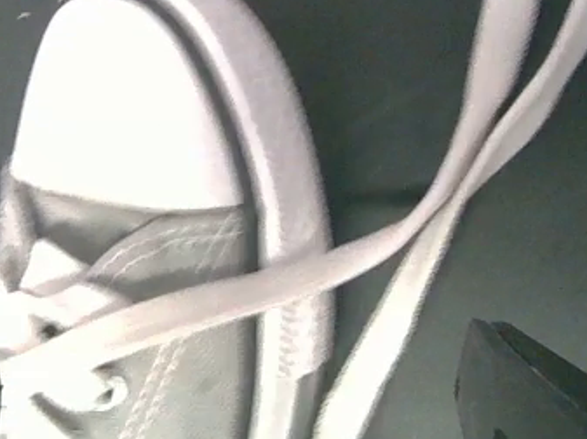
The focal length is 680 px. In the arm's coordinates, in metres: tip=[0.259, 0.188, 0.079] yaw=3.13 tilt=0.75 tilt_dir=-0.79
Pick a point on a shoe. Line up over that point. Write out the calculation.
Shoe: pixel (159, 176)
Spot straight below the gripper: (405, 278)
Offset right in the image: about -0.044 m
Offset up in the image: about 0.023 m
Image right, in the arm's axes = (cos(yaw), sin(yaw)) = (cos(3.13), sin(3.13)) = (-1.000, 0.012)
Image up, in the arm's axes = (-sin(yaw), cos(yaw)) = (-0.012, -1.000)
Move = offset right * image right + offset up * image up = -0.044 * (-1.000, 0.012) + 0.023 * (-0.012, -1.000) = (0.044, -0.024) m
Goal = tip + move = (0.259, 0.188) + (0.044, -0.024) = (0.303, 0.164) m
Distance to move = sqrt(0.044^2 + (-0.024)^2) = 0.050 m
Lined up before moving (within 0.02 m)? 0.050 >= 0.02, so no
